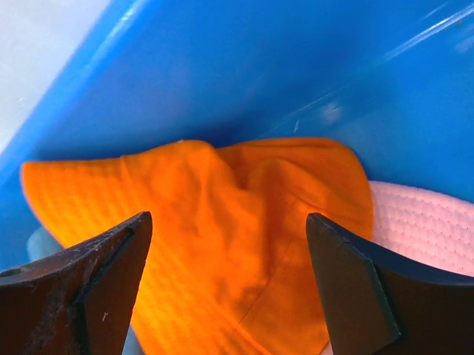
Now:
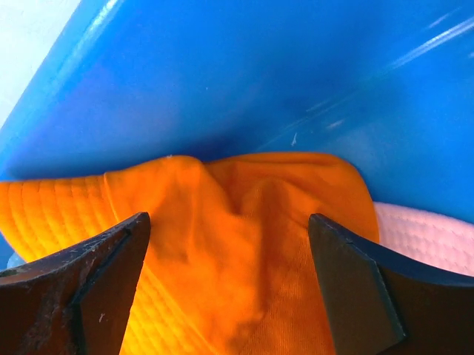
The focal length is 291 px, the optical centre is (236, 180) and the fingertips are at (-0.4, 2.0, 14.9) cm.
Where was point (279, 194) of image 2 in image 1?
[282, 177]
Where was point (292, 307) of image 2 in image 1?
[294, 274]
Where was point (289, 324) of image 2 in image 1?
[291, 289]
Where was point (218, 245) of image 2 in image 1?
[225, 220]
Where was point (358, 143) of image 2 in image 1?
[354, 130]
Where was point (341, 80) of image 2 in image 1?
[337, 72]
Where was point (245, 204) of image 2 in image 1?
[251, 185]
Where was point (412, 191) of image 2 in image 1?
[403, 171]
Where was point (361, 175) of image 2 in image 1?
[357, 157]
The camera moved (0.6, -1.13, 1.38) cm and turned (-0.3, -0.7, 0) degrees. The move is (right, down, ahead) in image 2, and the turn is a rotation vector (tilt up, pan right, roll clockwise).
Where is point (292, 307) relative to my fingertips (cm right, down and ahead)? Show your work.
Match in image 1: (294, 274)
Lens distortion: small
With the camera's turn undone = (294, 274) rotated by (0.3, 0.7, 0) degrees = (298, 273)
Disparity in y = 273 − 307 = -34 px
Pixels from centre = 273 − 180 = 93 px
Depth = (focal length × move down − pixels from centre × move ahead) / disparity = (291 × (-1.13) − 93 × 1.38) / (-34) = (-328.83 − 128.34) / (-34) = -457.17 / (-34) = 13.4 cm
Right of the camera = (x − centre x) × depth / focal length = (292 − 236) × 13.4 / 291 = 2.6 cm
Down from the camera = (y − centre y) × depth / focal length = (307 − 180) × 13.4 / 291 = 5.8 cm
From the fingertips = (right, down, depth) − fingertips = (2.6, 5.8, 13.4) − (-0.4, 2.0, 14.9) = (3.0, 3.8, -1.5) cm
Between the fingers? maybe
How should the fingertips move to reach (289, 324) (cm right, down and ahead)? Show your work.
Match in image 1: (291, 289)
Lens distortion: small
With the camera's turn undone = (291, 289) rotated by (0.3, 0.7, 0) degrees = (295, 288)
Disparity in y = 288 − 324 = -36 px
Pixels from centre = 288 − 180 = 108 px
Depth = (focal length × move down − pixels from centre × move ahead) / disparity = (291 × (-1.13) − 108 × 1.38) / (-36) = (-328.83 − 149.04) / (-36) = -477.87 / (-36) = 13.3 cm
Right of the camera = (x − centre x) × depth / focal length = (289 − 236) × 13.3 / 291 = 2.4 cm
Down from the camera = (y − centre y) × depth / focal length = (324 − 180) × 13.3 / 291 = 6.6 cm
From the fingertips = (right, down, depth) − fingertips = (2.4, 6.6, 13.3) − (-0.4, 2.0, 14.9) = (2.8, 4.6, -1.6) cm
Between the fingers? maybe
